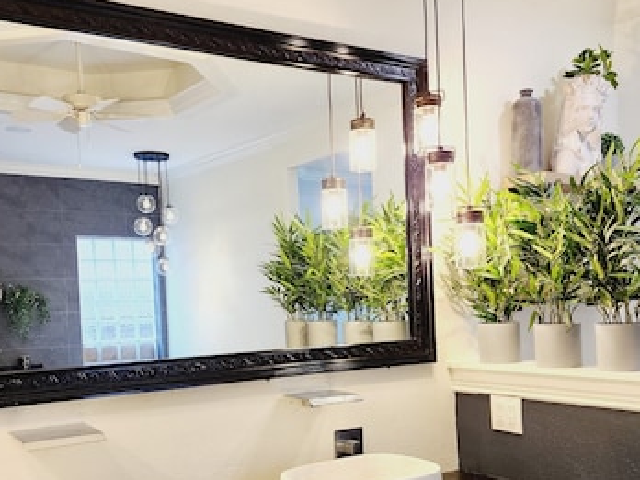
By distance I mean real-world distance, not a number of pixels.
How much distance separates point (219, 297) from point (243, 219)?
241mm

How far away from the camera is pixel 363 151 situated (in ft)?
7.63

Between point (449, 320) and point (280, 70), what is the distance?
3.31ft

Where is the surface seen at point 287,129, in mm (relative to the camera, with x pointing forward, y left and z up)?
(2241, 99, 327)

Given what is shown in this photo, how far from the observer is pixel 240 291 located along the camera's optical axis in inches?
81.9

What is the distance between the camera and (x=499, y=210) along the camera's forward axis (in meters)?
2.46

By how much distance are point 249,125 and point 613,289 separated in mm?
1131

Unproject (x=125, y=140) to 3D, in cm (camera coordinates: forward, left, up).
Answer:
(194, 51, 26)

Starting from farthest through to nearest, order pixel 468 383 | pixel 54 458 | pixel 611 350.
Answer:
pixel 468 383 → pixel 611 350 → pixel 54 458

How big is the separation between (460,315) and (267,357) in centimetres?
79

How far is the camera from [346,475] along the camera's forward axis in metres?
2.12

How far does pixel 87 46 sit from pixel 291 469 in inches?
49.8

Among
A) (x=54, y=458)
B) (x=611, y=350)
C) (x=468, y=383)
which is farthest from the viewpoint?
(x=468, y=383)

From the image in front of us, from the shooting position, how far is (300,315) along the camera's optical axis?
7.24 ft

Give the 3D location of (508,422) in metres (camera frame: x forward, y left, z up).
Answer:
(2.34, -0.60, -0.59)

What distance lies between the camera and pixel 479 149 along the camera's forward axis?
2.68 m

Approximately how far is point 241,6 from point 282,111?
1.02ft

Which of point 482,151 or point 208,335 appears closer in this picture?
point 208,335

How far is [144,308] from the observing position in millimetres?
1920

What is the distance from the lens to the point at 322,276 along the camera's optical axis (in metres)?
2.27

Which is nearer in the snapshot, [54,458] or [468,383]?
[54,458]

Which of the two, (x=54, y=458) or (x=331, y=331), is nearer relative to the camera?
(x=54, y=458)

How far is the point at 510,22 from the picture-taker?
280 centimetres
